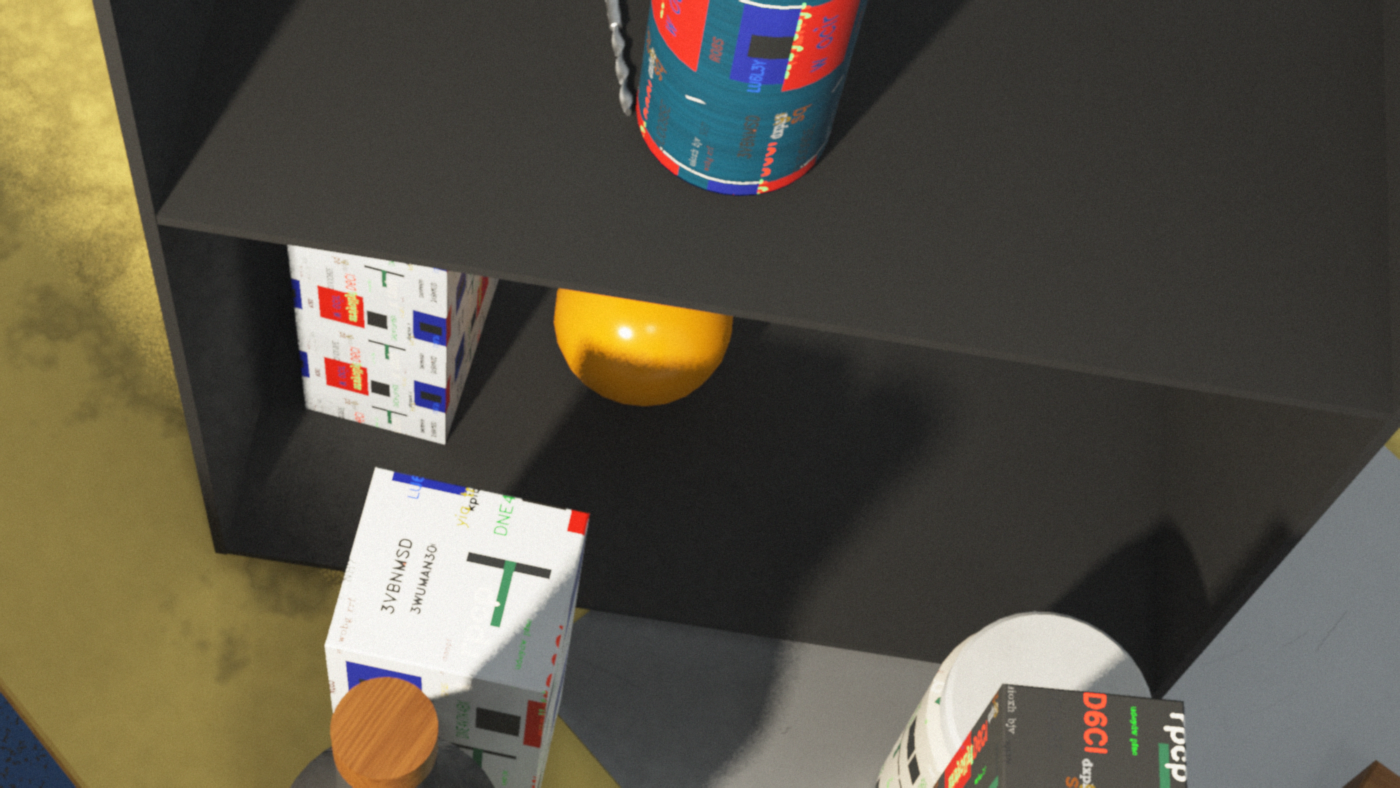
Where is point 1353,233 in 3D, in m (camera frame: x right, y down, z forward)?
(0.223, -0.055, 0.761)

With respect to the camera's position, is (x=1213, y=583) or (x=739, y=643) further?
(x=739, y=643)

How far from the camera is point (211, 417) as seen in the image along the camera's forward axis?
0.872 metres

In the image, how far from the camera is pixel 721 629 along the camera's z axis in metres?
0.969

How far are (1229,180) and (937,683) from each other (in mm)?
218

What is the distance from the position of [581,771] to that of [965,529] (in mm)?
205

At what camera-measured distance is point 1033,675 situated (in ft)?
2.708

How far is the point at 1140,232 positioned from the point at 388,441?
1.245ft

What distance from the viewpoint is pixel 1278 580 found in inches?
39.75

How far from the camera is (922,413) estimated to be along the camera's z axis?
3.358ft

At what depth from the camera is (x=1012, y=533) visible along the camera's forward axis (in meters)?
1.001

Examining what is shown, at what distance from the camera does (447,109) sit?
2.444 feet

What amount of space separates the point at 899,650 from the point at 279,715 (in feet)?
0.875

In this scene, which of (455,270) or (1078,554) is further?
(1078,554)

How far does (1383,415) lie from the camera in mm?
732

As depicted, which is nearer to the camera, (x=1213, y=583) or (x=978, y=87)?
(x=978, y=87)

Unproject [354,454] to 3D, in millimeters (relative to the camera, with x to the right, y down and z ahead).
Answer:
(-153, 27, 984)
